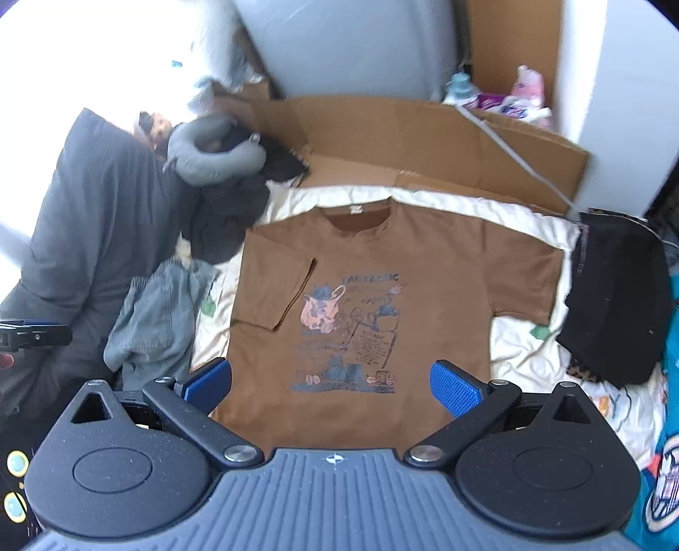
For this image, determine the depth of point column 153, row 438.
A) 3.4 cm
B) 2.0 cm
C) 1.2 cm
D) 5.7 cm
D
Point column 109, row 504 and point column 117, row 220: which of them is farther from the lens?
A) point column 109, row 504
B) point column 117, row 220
B
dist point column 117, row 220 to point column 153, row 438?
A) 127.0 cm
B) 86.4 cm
B
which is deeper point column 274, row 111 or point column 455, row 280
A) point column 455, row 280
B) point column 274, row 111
B
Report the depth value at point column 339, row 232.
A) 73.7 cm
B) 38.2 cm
A
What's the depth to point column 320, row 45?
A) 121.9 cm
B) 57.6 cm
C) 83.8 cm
B
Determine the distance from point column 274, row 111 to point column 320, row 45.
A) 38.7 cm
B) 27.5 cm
B
